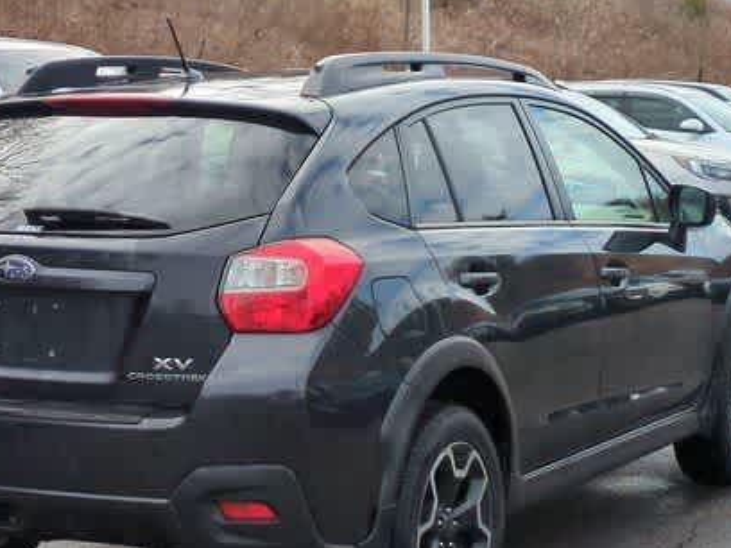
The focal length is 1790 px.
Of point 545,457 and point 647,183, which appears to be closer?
point 545,457

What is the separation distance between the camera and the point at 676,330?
667 cm

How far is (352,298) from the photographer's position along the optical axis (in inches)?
186

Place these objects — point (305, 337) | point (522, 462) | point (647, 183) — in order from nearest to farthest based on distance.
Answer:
point (305, 337) → point (522, 462) → point (647, 183)

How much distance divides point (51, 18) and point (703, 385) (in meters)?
25.8

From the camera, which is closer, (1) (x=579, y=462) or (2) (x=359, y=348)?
(2) (x=359, y=348)

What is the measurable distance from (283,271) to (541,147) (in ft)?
5.57

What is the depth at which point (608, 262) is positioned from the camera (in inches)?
242

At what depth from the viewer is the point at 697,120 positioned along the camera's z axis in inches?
841

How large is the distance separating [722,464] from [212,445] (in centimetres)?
333

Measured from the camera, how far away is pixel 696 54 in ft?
191

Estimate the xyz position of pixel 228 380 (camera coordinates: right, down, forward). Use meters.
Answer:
(-0.35, 0.27, 4.55)

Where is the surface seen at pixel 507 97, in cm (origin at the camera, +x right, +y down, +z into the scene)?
(48, -59, 602)

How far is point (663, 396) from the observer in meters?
6.61

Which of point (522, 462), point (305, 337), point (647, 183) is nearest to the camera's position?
point (305, 337)

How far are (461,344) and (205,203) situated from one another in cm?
87

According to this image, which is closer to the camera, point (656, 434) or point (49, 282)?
point (49, 282)

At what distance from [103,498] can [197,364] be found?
0.42m

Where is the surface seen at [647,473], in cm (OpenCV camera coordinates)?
(123, 87, 777)

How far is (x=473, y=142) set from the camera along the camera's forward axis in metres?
5.69

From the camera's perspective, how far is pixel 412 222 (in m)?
5.16

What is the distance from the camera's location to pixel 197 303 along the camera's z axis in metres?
4.61

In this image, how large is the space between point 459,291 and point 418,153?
0.45 meters
